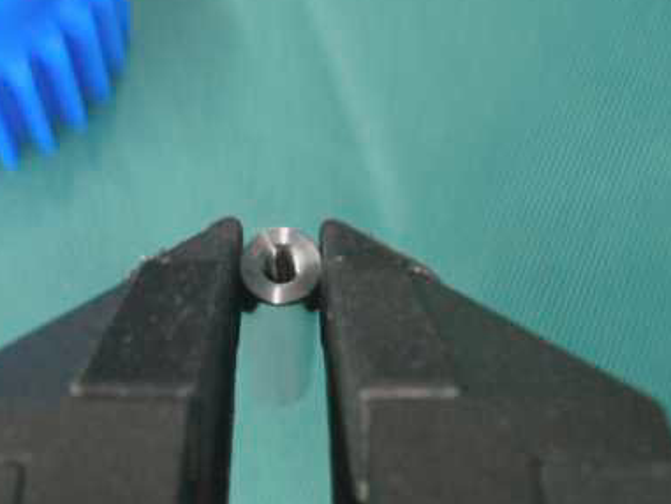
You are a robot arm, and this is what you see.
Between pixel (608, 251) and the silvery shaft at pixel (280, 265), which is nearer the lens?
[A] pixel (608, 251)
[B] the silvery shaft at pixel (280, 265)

[B] the silvery shaft at pixel (280, 265)

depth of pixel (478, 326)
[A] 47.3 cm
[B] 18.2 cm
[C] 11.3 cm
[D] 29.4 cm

[C] 11.3 cm

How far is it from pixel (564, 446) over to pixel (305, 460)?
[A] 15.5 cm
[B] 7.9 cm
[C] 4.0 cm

[A] 15.5 cm

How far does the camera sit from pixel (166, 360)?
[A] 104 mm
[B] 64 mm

[A] 104 mm

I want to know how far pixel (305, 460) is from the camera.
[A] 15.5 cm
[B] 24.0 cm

[B] 24.0 cm

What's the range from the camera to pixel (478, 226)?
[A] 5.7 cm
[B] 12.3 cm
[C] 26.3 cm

[C] 26.3 cm

